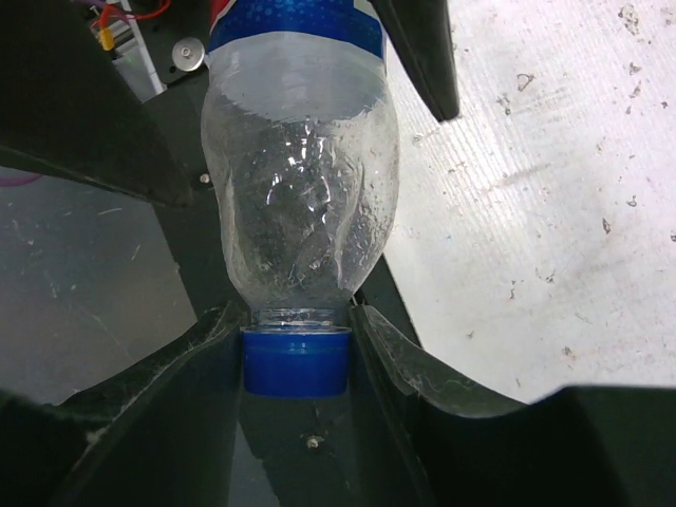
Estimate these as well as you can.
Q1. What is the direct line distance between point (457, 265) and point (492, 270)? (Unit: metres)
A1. 0.026 m or so.

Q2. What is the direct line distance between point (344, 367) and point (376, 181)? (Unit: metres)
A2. 0.051 m or so.

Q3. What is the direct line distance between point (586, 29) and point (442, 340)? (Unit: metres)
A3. 0.253 m or so.

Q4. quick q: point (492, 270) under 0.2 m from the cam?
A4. no

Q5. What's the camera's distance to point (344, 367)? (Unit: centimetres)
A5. 12.4 cm.

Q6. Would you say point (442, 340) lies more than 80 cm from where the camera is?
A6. no

